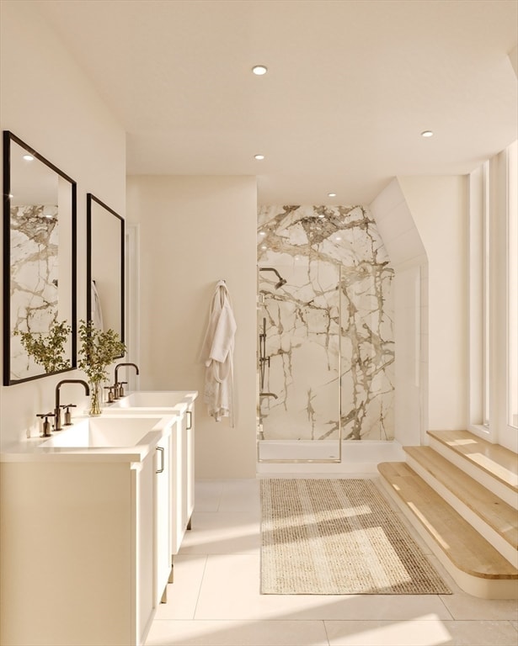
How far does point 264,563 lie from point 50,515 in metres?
1.56

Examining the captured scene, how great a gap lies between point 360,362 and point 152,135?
10.4ft

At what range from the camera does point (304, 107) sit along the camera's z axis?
10.6 feet

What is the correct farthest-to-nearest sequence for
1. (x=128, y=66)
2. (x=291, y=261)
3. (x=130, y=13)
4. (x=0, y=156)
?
(x=291, y=261), (x=128, y=66), (x=130, y=13), (x=0, y=156)

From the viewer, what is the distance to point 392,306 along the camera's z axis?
5.70 m

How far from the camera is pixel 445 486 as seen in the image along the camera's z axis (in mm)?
3645

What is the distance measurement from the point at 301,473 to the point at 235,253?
2.02 metres

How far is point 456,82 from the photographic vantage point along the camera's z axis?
9.50ft

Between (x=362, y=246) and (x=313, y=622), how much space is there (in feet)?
13.1

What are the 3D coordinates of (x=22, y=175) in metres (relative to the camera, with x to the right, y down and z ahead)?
(-0.87, -0.55, 2.03)

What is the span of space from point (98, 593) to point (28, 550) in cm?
28

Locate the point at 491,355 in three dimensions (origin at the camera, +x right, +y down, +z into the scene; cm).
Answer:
(184, 26, 435)

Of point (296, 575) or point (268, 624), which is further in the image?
point (296, 575)

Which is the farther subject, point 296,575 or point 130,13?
point 296,575

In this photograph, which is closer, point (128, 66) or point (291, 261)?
point (128, 66)

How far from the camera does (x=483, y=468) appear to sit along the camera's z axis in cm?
351

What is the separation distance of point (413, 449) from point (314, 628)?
254cm

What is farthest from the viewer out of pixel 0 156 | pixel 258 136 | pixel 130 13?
pixel 258 136

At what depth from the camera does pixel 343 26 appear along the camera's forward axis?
7.73ft

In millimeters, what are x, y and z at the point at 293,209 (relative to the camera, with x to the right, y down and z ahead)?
(360, -1188, 5711)

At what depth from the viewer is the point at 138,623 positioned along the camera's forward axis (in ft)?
6.23

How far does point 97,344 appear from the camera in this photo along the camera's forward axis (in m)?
3.03

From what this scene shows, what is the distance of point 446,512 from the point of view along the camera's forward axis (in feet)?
11.6
